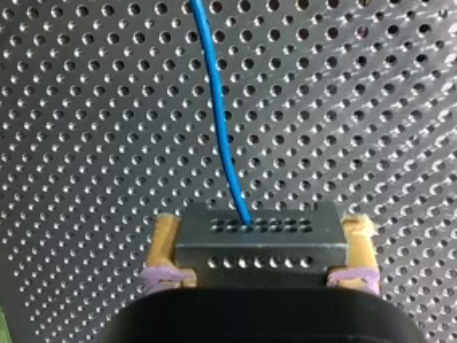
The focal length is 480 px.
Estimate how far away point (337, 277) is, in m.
0.11
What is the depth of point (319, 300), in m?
0.08
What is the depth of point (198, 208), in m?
0.13
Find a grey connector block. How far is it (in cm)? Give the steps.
Location: (279, 252)
Endpoints: (176, 244), (346, 244)
Apparent size = 346 - 176 = 170 px
True size ≈ 4.0 cm
Depth = focal length × true size / apparent size = 480 × 4.0 / 170 = 11.3 cm
